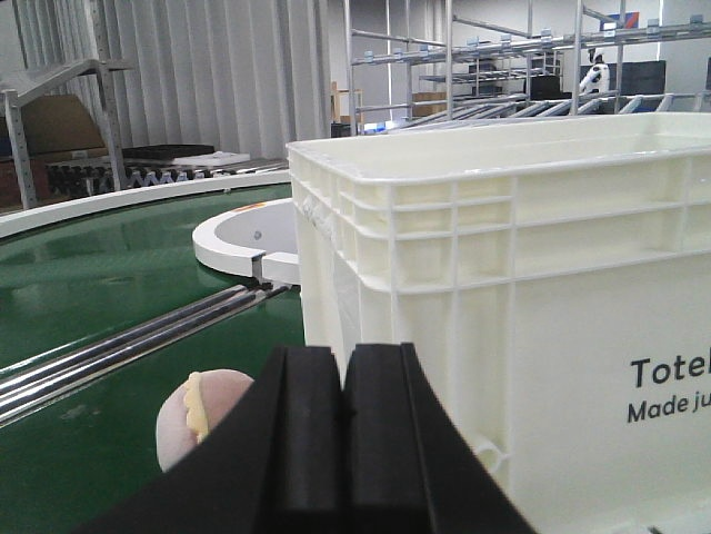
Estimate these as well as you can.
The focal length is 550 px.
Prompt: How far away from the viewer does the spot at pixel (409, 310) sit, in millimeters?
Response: 255 millimeters.

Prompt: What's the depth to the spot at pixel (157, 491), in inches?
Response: 2.8 inches.

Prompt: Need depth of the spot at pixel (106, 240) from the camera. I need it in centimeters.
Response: 116.5 centimeters.

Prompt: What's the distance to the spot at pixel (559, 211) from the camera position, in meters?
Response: 0.253 meters.

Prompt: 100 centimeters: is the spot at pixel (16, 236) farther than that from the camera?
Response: Yes.

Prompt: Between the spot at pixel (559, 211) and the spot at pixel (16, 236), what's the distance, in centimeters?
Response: 132.0 centimeters.

